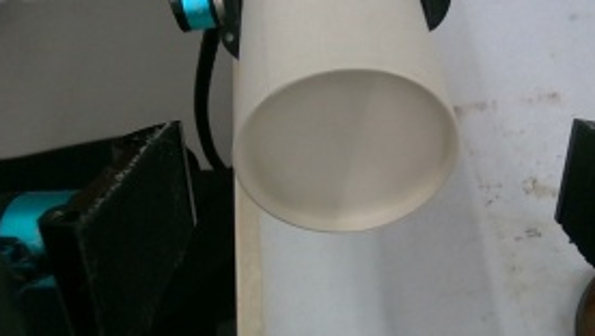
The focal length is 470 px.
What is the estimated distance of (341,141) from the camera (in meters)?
0.121

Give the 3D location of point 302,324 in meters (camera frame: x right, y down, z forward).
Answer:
(0.003, 0.087, 0.260)

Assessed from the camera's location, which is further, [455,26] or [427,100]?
[455,26]

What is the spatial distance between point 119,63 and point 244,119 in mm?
1327

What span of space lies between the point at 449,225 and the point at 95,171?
0.444m

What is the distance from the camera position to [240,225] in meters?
0.298

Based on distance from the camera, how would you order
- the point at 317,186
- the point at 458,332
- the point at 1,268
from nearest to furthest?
the point at 1,268 → the point at 317,186 → the point at 458,332

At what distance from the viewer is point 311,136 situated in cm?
12.0

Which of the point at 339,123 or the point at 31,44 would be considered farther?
the point at 31,44

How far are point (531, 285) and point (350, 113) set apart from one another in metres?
0.197

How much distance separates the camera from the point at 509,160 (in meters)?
0.293

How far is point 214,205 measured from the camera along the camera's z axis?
0.455m

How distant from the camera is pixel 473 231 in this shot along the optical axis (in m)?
0.272

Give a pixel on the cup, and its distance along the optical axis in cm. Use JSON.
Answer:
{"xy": [346, 145], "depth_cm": 12.2}

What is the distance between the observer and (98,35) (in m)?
1.398

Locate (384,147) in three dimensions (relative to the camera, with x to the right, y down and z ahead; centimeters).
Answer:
(2.3, -0.5, 12.2)

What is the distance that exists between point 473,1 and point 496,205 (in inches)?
7.31

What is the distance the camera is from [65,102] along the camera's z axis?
4.172 feet
